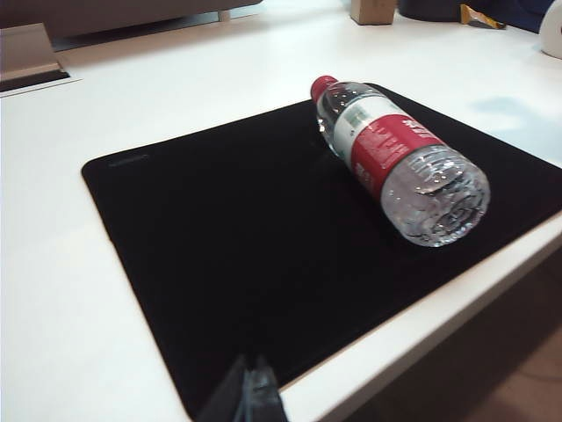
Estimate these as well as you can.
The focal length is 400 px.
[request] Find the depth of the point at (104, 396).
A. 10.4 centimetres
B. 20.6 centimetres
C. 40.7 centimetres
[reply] B
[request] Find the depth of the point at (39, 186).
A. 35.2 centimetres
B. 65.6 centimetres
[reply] A
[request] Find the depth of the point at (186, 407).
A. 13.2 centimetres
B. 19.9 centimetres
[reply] B
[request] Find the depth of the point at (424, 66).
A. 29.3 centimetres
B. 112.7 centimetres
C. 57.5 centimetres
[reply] C
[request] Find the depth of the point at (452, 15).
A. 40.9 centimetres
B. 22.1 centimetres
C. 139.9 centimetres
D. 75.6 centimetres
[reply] D
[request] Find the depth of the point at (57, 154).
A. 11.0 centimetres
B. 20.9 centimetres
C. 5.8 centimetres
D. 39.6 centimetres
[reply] D
